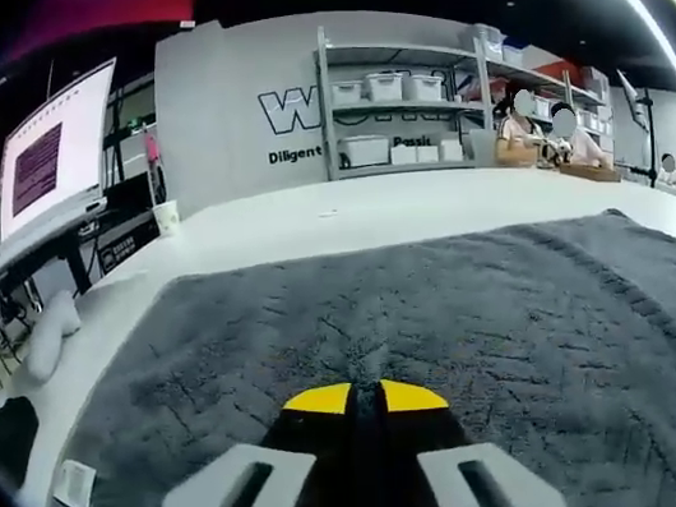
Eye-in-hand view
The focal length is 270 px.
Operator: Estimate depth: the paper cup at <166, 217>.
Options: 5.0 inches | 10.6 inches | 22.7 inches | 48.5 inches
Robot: 22.7 inches
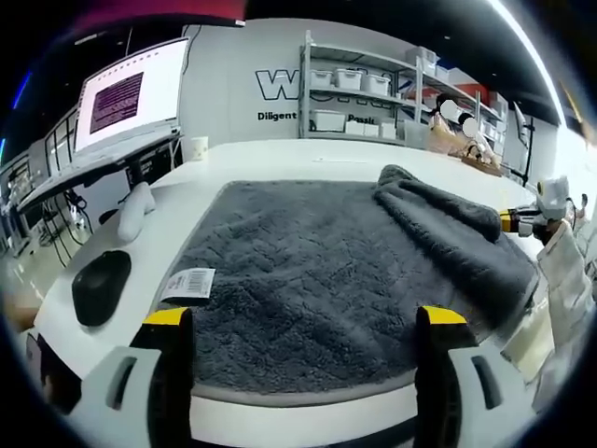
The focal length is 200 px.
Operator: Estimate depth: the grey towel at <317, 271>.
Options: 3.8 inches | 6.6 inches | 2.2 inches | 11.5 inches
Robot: 6.6 inches
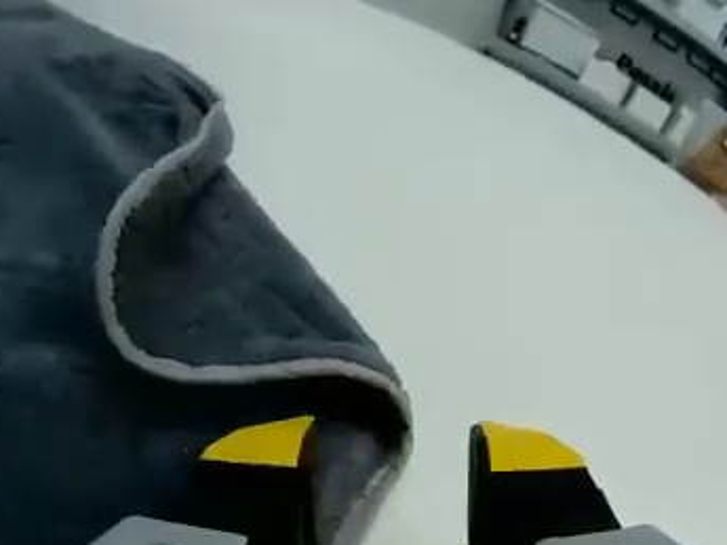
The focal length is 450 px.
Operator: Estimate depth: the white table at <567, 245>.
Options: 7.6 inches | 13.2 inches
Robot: 13.2 inches
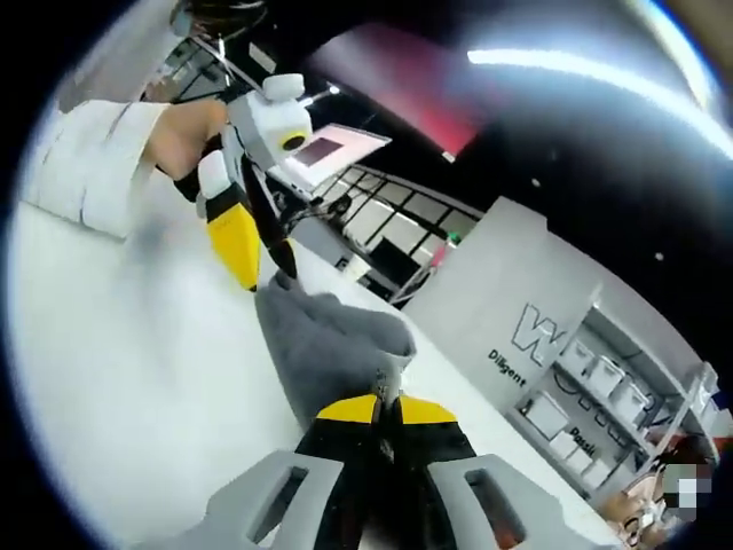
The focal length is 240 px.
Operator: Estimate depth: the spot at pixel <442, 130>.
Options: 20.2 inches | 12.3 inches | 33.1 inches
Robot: 20.2 inches
